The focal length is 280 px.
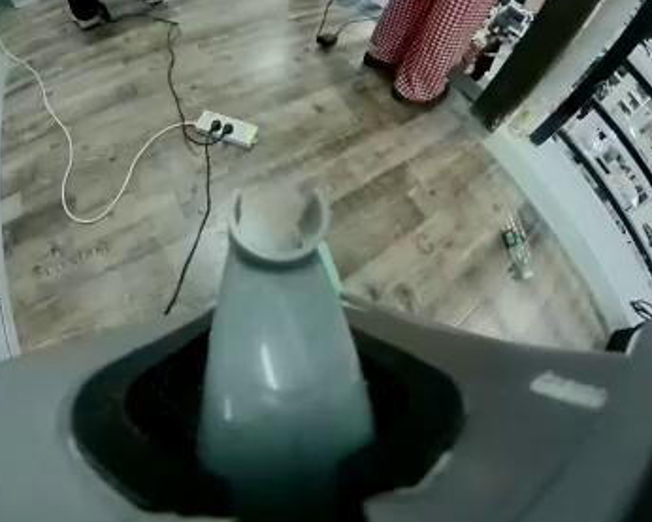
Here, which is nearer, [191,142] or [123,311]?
[123,311]

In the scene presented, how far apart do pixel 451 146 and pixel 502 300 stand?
571 mm

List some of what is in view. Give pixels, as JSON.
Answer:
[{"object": "dustpan handle", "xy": [277, 342]}]

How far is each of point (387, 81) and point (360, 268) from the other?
798 mm

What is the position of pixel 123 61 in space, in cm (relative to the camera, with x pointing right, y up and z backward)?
(-82.0, 79.1, -76.9)

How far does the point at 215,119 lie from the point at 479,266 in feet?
3.159

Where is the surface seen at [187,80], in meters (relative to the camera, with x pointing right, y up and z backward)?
(-0.503, 0.663, -0.823)

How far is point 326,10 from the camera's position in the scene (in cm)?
112.2

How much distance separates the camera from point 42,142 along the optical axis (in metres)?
0.622

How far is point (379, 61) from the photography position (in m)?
1.019

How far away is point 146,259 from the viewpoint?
0.673 m

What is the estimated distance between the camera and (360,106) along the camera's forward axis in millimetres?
976

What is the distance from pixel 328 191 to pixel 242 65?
639 millimetres

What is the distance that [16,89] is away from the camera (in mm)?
600

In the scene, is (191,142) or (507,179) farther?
(507,179)

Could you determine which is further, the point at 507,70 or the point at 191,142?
the point at 507,70

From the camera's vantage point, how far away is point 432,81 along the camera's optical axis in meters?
0.917

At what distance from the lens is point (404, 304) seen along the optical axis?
0.829 meters
